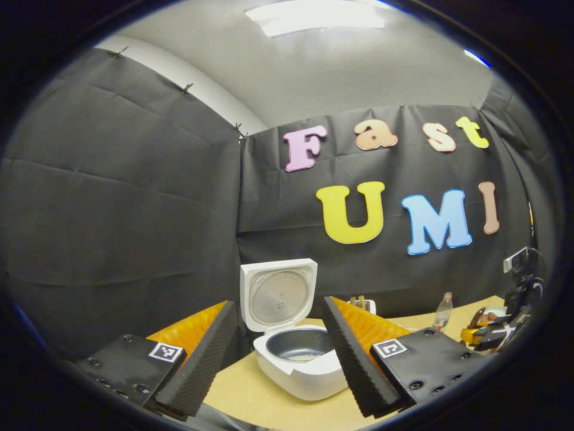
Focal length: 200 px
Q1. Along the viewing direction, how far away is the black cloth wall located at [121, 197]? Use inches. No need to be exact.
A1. 20 inches

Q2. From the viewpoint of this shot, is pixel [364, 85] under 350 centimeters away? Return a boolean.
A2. true

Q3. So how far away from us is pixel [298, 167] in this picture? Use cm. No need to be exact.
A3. 115 centimeters

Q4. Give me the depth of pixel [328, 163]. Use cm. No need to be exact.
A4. 106 centimeters

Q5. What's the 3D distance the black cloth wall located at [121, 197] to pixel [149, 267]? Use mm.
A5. 332 millimeters

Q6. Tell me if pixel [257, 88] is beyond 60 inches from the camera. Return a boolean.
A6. true

